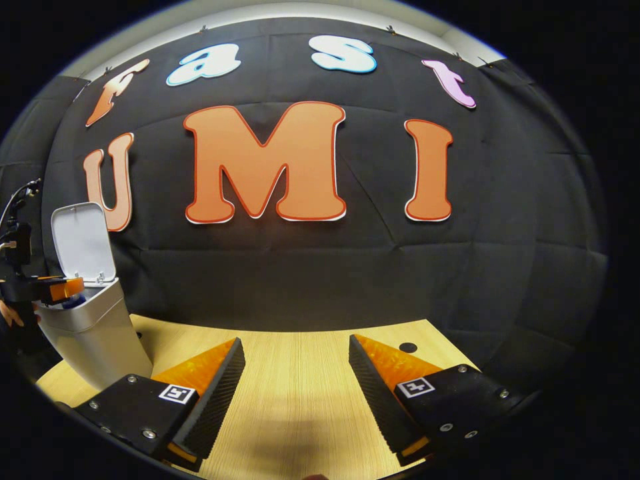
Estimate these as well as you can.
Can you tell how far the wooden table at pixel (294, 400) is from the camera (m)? That's 0.324 meters.
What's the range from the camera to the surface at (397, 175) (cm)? Close to 47.9 centimeters.
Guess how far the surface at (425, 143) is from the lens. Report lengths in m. That's 0.463 meters.
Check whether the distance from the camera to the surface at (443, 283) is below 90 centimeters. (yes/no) Yes.
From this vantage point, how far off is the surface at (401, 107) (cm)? About 43.4 centimeters from the camera.
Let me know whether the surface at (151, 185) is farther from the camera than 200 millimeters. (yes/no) Yes.
